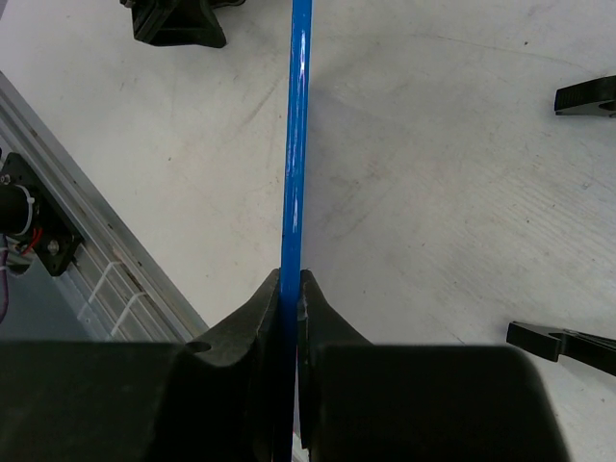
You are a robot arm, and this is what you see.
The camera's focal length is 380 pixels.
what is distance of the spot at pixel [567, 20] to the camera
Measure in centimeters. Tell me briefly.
Estimated at 24.0 centimeters.

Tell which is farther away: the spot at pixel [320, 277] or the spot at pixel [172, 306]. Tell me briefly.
The spot at pixel [172, 306] is the farther one.

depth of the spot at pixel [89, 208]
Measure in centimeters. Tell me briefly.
45.8 centimeters from the camera.

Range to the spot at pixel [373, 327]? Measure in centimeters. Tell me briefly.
It's roughly 29.2 centimeters from the lens.

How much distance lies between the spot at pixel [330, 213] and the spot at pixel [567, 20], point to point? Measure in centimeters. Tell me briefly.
Approximately 20.3 centimeters.

